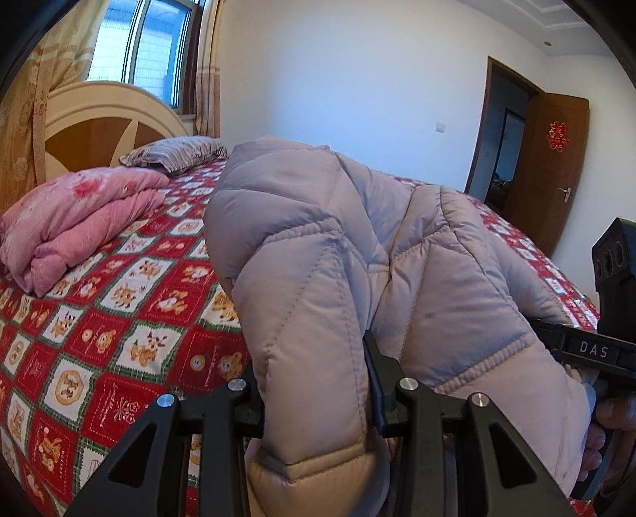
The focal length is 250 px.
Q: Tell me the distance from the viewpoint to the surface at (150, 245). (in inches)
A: 16.9 inches
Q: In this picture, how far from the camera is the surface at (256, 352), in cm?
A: 8.0 centimeters
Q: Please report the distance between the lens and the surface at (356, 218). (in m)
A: 0.120 meters
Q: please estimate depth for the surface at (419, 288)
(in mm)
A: 128 millimeters
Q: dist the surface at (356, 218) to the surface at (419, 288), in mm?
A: 52 millimeters
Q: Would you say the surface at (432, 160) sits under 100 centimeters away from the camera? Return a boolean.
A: false
